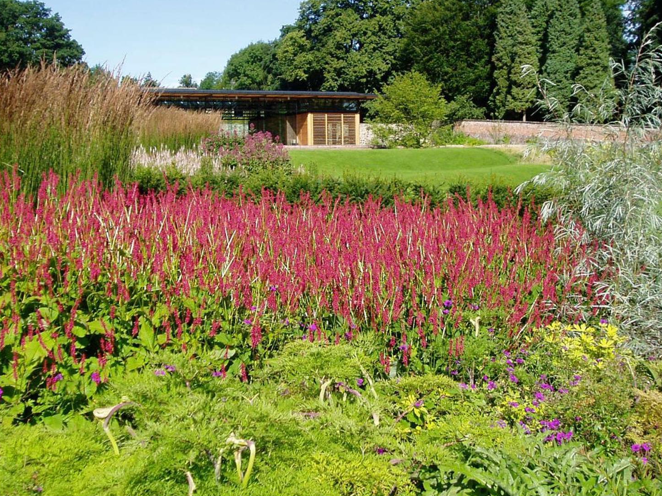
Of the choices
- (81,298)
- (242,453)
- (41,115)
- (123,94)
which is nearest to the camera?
(242,453)

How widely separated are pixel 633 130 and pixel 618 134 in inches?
11.6

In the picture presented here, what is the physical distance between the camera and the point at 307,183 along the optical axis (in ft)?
26.5

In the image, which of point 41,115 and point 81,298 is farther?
point 41,115

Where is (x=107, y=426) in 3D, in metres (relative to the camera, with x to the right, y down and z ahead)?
(-0.67, 0.53, 1.79)

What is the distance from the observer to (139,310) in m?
3.07

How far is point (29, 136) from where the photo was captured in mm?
5949

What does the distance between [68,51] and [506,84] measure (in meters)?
42.4

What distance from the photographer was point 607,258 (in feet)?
15.2

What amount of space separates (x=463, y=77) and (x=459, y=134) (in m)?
9.12

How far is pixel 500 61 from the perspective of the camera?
39405mm

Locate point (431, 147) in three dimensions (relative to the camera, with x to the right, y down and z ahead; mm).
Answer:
(4785, -4787, 27955)

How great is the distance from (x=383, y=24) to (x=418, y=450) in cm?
4717

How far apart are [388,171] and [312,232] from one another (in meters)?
14.6

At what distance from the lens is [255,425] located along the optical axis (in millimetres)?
1731

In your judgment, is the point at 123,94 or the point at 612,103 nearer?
the point at 612,103

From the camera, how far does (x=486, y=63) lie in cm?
4160

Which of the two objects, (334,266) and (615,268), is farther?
(615,268)

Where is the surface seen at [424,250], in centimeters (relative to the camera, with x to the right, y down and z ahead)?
(67, 1, 427)

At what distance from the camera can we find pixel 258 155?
13.7m

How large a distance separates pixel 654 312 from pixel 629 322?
216mm

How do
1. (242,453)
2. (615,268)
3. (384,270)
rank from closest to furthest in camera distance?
(242,453) < (384,270) < (615,268)

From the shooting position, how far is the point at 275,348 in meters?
3.54
